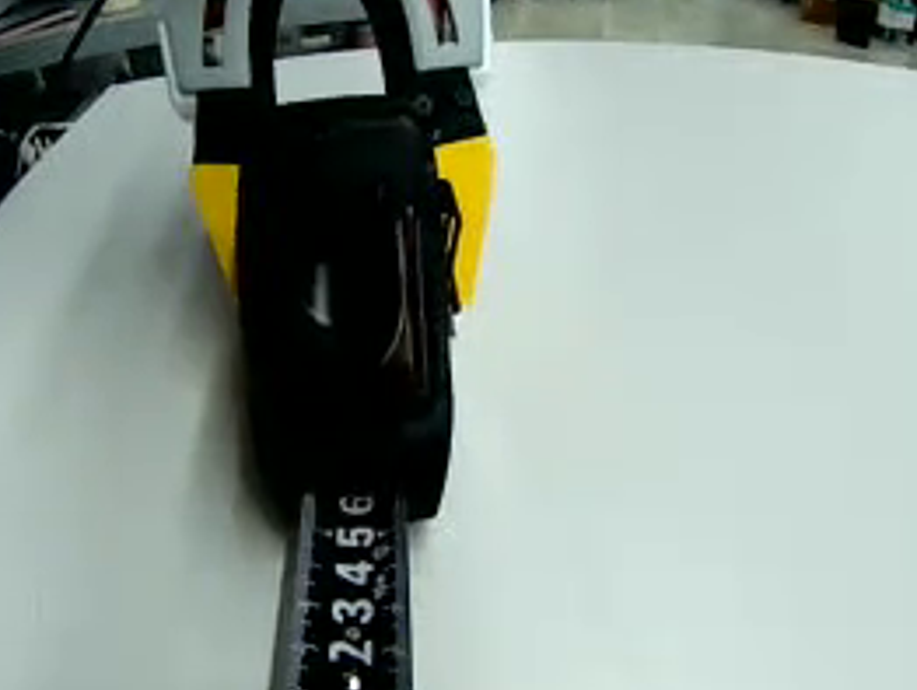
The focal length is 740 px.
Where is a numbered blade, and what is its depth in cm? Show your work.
Location: (337, 646)
Edge pixels: (278, 637), (407, 637)
Apparent span = 407 − 278 = 129 px
Real span ≈ 2.4 cm
Distance = focal length × real span / apparent span = 740 × 2.4 / 129 = 13.8 cm
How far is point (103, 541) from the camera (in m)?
0.182
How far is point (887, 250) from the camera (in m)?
0.258
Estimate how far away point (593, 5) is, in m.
3.575
